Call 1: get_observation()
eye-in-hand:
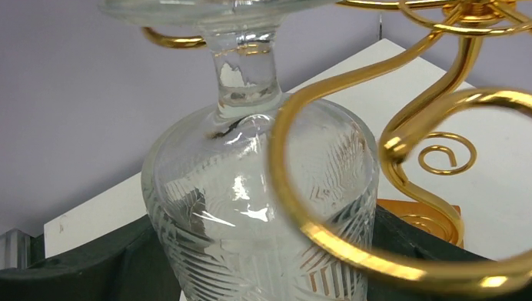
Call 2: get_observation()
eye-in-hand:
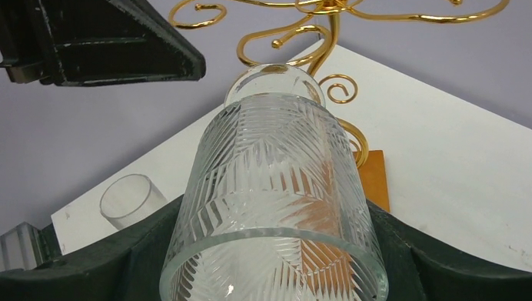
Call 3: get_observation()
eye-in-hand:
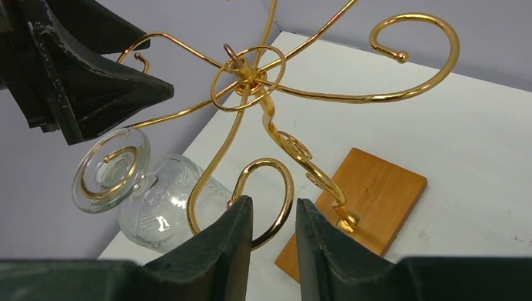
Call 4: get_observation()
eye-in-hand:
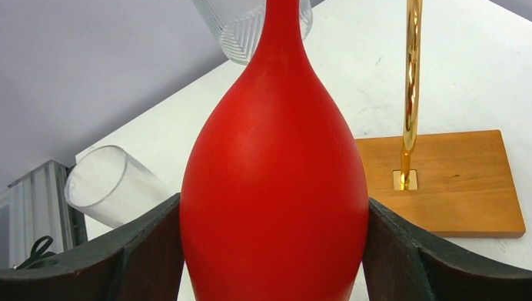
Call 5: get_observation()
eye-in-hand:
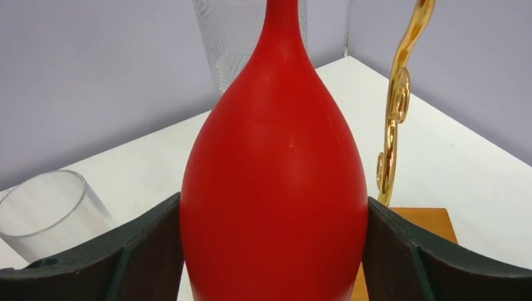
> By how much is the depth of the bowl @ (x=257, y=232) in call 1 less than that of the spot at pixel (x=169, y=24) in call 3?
52.7 cm.
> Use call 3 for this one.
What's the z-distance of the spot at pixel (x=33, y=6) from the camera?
Approximately 17.1 cm.
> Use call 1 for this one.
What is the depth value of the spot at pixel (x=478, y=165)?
Approximately 42.7 cm.
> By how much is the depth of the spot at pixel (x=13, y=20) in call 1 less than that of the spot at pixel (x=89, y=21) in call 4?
9.0 cm.
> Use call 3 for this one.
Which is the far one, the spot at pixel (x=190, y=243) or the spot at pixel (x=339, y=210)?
The spot at pixel (x=339, y=210).
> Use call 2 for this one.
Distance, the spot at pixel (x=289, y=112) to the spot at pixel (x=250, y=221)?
Approximately 5.1 cm.
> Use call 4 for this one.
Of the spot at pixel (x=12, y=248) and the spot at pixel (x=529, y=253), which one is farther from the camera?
The spot at pixel (x=12, y=248).
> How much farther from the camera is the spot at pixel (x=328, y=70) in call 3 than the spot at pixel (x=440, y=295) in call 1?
57.8 cm.
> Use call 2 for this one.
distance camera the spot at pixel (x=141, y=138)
Approximately 68.8 cm.
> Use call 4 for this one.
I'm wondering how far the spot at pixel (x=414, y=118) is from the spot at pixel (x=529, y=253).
Approximately 20.3 cm.
